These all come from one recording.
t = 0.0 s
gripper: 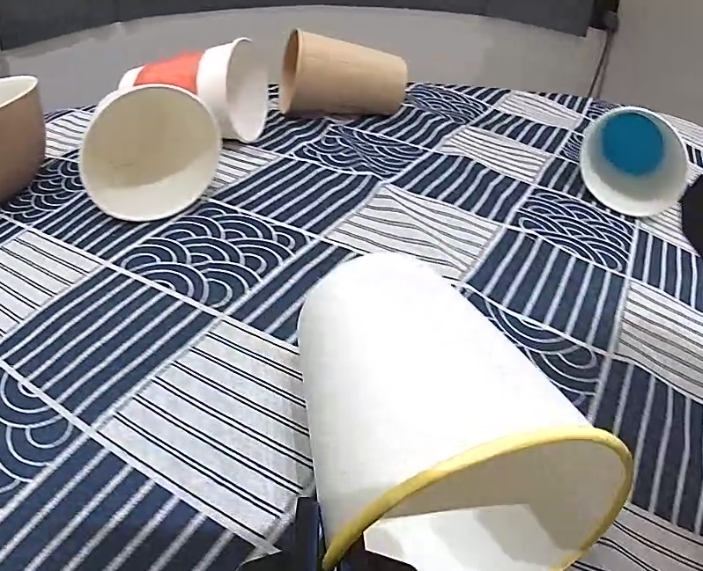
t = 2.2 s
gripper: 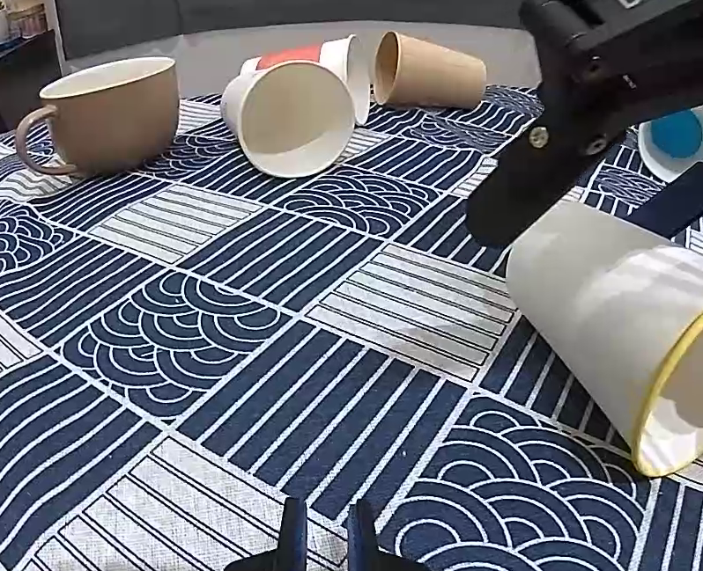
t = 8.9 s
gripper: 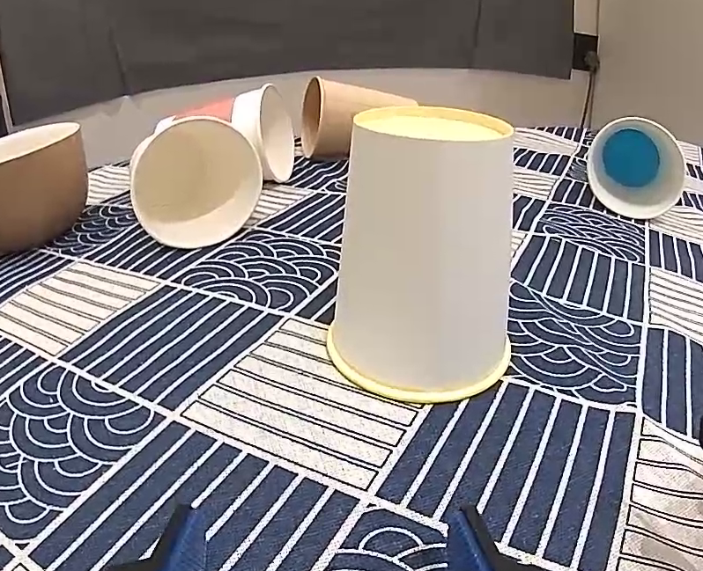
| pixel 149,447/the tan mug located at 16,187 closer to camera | Pixel 149,447. |
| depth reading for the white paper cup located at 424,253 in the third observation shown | 168 millimeters. |
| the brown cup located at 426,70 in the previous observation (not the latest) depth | 433 millimeters. |
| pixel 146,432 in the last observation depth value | 172 millimeters. |
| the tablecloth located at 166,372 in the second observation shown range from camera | 191 millimeters. |
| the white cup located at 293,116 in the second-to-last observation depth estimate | 331 millimeters. |
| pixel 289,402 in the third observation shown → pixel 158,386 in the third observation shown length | 53 millimeters. |
